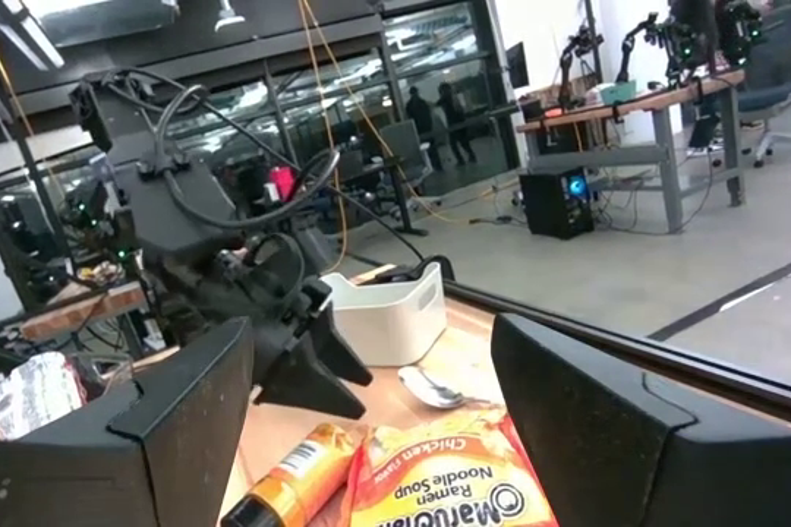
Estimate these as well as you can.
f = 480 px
Image-space vertical direction of the white bin at <390, 315> relative to the yellow food packet at <443, 475>: up or down? Up.
To back the gripper away from the yellow food packet at <443, 475> along the image's horizontal axis, should it move left or right? Left.
Compared with the yellow food packet at <443, 475>, is the white bin at <390, 315> closer to the camera or farther from it? Farther.
